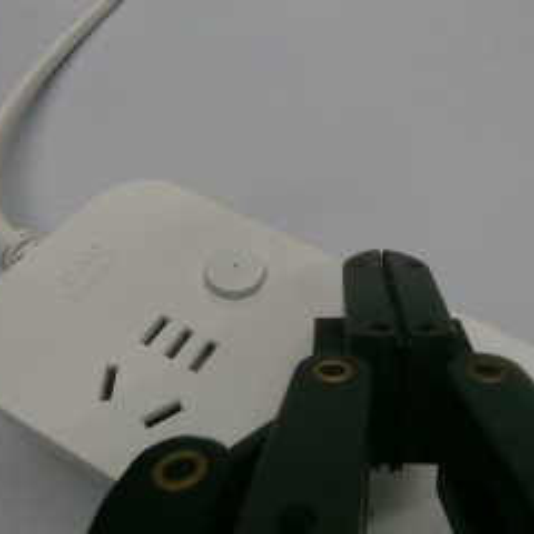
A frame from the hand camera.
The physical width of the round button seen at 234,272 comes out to 1.4 cm.
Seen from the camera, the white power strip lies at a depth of 10.4 cm.
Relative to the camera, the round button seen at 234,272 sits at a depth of 11.5 cm.
